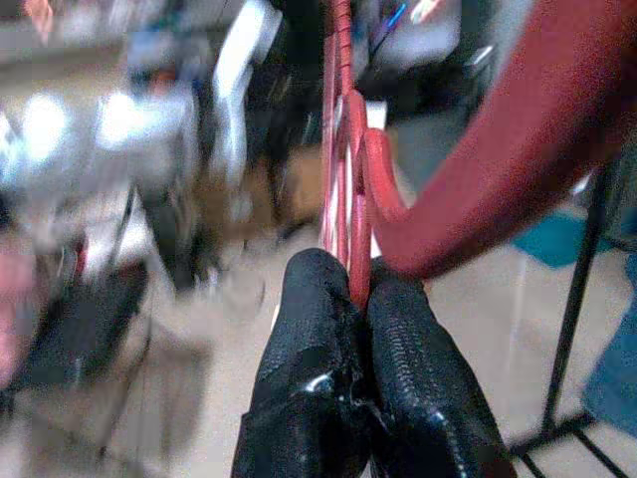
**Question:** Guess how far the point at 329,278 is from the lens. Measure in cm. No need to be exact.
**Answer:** 8 centimeters

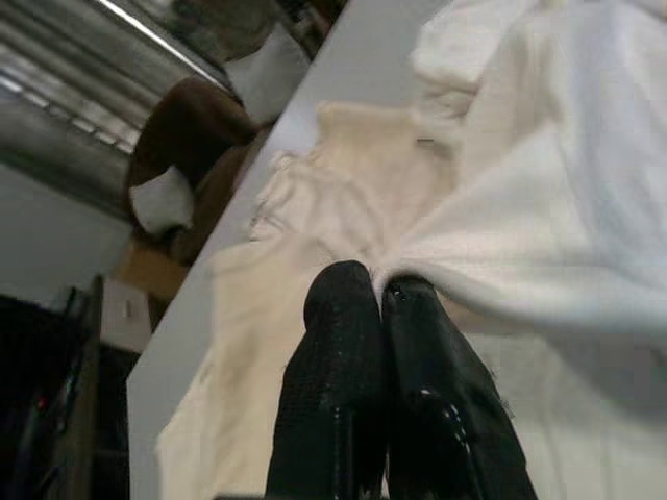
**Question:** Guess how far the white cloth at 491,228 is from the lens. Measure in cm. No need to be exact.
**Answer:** 9 centimeters

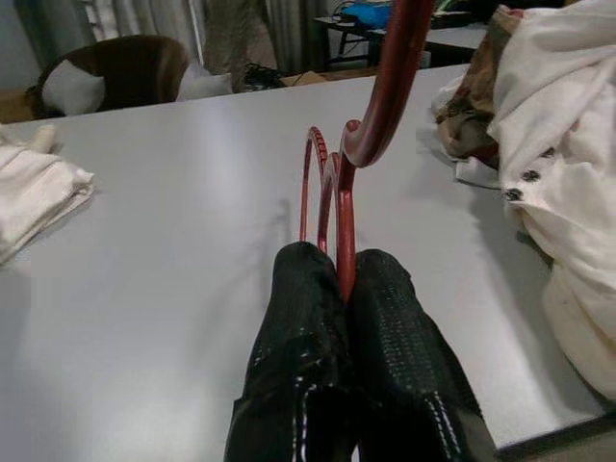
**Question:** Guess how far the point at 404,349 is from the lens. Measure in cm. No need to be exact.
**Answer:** 6 centimeters

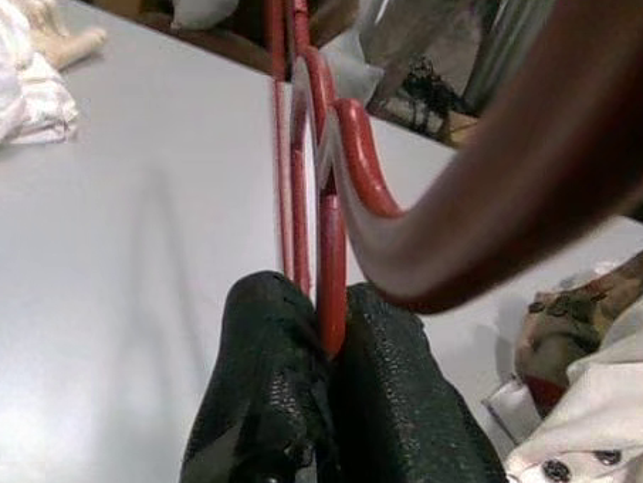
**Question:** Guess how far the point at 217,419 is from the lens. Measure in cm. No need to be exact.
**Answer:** 6 centimeters

